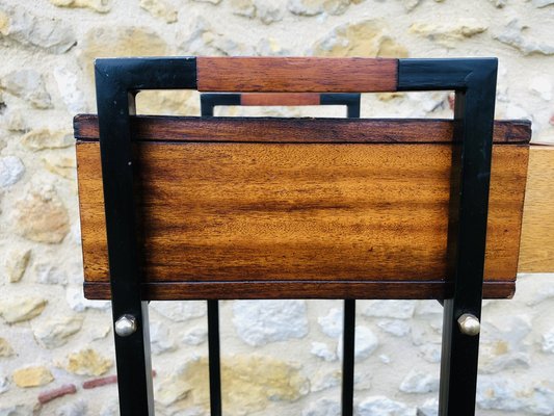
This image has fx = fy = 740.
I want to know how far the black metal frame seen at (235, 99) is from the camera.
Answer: 101.6 cm
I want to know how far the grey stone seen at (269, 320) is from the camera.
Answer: 127.1 cm
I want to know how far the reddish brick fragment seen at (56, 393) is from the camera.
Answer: 126.1 cm
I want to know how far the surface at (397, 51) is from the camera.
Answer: 121.1 cm
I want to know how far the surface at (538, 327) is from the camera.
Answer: 126.1 cm
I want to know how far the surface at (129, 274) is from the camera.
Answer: 64.9 cm
